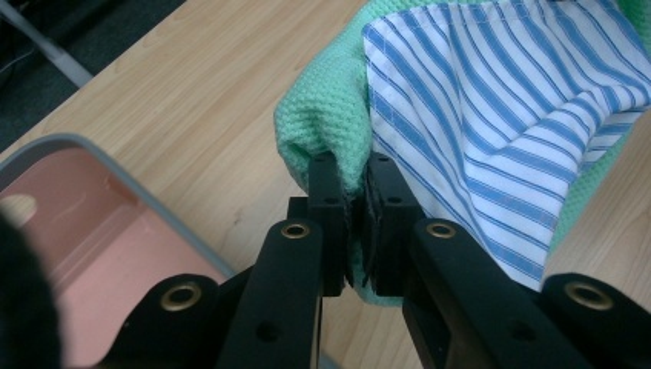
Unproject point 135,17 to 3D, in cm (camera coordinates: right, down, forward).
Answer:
(-82.5, -72.6, 143.6)

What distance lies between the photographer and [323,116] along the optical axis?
9.4cm

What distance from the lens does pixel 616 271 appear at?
218 mm

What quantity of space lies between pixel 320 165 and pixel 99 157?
172mm

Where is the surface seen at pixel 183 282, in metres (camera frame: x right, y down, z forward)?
(-0.026, 0.018, 0.062)

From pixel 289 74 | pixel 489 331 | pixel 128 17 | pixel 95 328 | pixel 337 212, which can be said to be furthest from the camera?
pixel 128 17

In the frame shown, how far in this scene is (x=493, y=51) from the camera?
0.423 feet

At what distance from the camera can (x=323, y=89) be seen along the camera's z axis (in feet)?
0.311

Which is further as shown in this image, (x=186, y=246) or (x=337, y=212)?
(x=186, y=246)

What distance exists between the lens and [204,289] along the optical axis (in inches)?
2.37

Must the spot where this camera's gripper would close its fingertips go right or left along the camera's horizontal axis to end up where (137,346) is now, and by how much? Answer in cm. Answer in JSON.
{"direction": "left", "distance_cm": 3.8}

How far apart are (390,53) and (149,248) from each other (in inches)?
9.44

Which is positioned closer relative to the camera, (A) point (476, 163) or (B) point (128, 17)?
(A) point (476, 163)

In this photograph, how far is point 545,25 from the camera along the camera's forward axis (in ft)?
0.423

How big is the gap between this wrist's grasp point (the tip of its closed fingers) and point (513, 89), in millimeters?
77

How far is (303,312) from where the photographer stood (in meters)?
0.053

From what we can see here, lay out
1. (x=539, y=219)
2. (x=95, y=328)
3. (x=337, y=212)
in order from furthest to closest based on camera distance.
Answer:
(x=95, y=328) → (x=539, y=219) → (x=337, y=212)

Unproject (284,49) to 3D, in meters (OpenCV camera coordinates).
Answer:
(-0.042, -0.137, 0.338)

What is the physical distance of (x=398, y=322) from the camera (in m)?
0.222

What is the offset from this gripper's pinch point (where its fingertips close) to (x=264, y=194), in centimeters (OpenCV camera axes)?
(-6.0, 0.6, 16.2)

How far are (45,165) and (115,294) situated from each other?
104mm

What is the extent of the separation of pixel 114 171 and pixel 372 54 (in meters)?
0.167

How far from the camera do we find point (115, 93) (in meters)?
0.343

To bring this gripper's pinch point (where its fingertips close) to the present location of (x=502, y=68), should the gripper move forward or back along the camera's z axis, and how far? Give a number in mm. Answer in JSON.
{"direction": "forward", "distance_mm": 18}

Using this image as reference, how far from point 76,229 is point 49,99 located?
1426 mm

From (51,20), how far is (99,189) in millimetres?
1783

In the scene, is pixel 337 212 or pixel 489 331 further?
pixel 337 212
